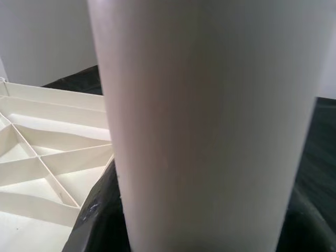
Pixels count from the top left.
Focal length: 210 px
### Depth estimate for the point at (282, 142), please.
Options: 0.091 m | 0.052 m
0.052 m

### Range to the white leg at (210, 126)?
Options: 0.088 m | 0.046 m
0.046 m

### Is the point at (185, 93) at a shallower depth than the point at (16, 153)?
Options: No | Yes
Yes

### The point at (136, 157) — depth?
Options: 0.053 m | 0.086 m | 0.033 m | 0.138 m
0.053 m

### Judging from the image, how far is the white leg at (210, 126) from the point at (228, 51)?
0.016 m

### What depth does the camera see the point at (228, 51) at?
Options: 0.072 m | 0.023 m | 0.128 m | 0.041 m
0.041 m

